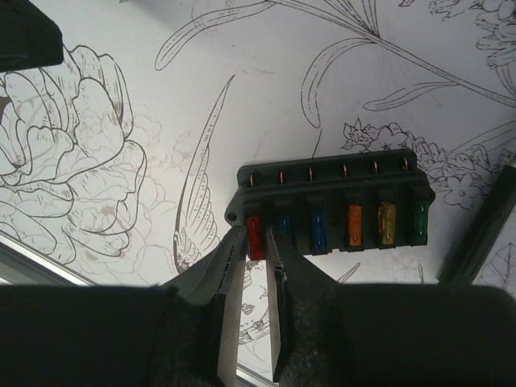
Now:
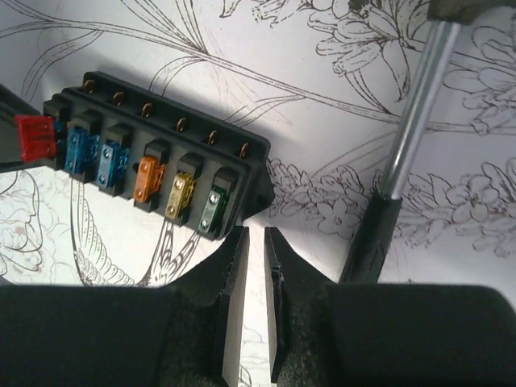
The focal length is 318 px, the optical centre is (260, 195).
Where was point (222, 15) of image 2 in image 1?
[401, 4]
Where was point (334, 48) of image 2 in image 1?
[492, 45]
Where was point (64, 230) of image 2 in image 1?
[169, 209]
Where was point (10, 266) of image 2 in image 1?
[81, 252]
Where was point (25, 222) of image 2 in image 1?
[118, 200]
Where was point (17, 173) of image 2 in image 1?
[123, 145]
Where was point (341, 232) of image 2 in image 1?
[463, 203]
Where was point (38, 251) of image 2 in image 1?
[126, 233]
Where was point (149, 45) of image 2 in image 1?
[322, 23]
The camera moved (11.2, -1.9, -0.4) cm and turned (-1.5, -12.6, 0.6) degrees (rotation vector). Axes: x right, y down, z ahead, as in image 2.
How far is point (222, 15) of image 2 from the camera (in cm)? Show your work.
Match in image 1: (401, 4)
Lens distortion: small
Corrected for the turn = (401, 4) rotated by (1.5, 12.6, -0.6) degrees = (497, -37)
Disparity in x = 497 − 222 = 275 px
Pixels from centre = 497 − 260 = 237 px
Depth = (focal length × move right − pixels from centre × move ahead) / disparity = (318 × 11.2 − 237 × (-0.4)) / 275 = (3561.6 − (-94.8)) / 275 = 3656.4 / 275 = 13.3 cm
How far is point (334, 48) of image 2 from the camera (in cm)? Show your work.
Match in image 1: (492, 45)
Lens distortion: small
Corrected for the turn = (492, 45) rotated by (1.5, 12.6, -0.6) degrees = (625, -4)
Disparity in x = 625 − 334 = 291 px
Pixels from centre = 625 − 260 = 365 px
Depth = (focal length × move right − pixels from centre × move ahead) / disparity = (318 × 11.2 − 365 × (-0.4)) / 291 = (3561.6 − (-146)) / 291 = 3707.6 / 291 = 12.7 cm
